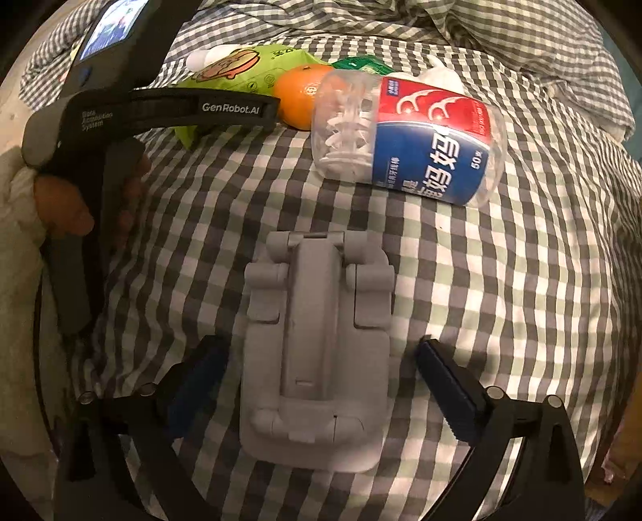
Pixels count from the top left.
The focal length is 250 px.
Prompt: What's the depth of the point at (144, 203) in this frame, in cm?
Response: The camera is 13.7 centimeters from the point at (144, 203).

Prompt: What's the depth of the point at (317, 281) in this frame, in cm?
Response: The camera is 10.0 centimeters from the point at (317, 281).

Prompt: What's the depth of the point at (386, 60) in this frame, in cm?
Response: The camera is 18.4 centimeters from the point at (386, 60).

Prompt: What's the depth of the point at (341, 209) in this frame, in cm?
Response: The camera is 12.7 centimeters from the point at (341, 209).

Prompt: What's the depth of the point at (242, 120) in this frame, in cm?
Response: The camera is 11.4 centimeters from the point at (242, 120).

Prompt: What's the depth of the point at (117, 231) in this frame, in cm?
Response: The camera is 11.4 centimeters from the point at (117, 231).

